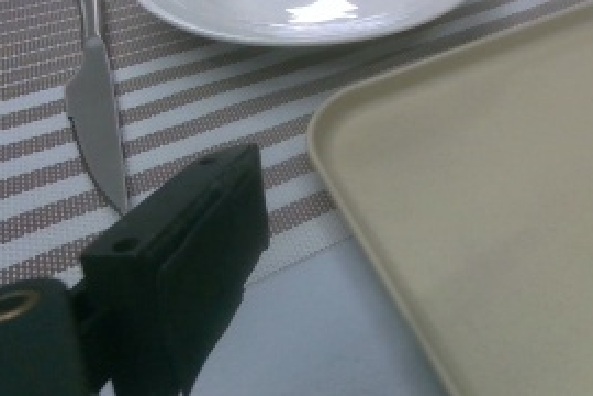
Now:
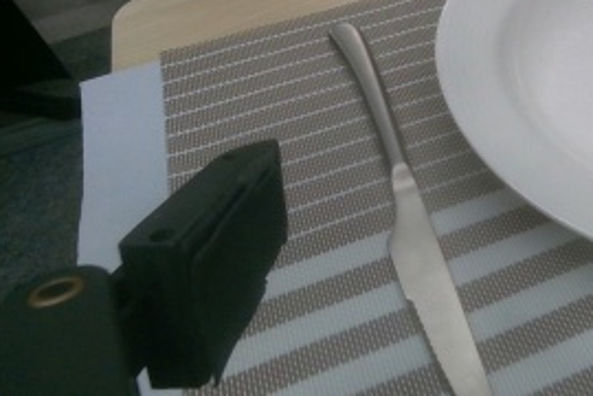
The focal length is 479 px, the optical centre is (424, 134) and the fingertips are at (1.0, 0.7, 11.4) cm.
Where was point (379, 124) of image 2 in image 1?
[87, 17]
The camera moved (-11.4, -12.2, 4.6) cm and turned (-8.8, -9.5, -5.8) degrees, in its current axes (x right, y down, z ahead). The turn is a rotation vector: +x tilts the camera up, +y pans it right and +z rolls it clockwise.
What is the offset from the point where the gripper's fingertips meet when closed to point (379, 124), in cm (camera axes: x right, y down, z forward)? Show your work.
Same point in image 1: (87, 17)
Lens distortion: small
With the camera's turn undone = (87, 17) rotated by (8.8, 9.5, 5.8) degrees = (196, -78)
Shift in y = -78 - 124 = -202 px
Pixels from centre = -78 - 134 = -212 px
Depth = (focal length × move down - pixels from centre × move ahead) / shift = (479 × (-12.2) - (-212) × 4.6) / (-202) = (-5843.8 - (-975.2)) / (-202) = -4868.6 / (-202) = 24.1 cm
Right of the camera = (x - centre x) × depth / focal length = (379 - 424) × 24.1 / 479 = -2.3 cm
Down from the camera = (y - centre y) × depth / focal length = (124 - 134) × 24.1 / 479 = -0.5 cm
From the fingertips = (right, down, depth) - fingertips = (-2.3, -0.5, 24.1) - (1.0, 0.7, 11.4) = (-3.3, -1.2, 12.7) cm
Is that point where the fingertips would close? no
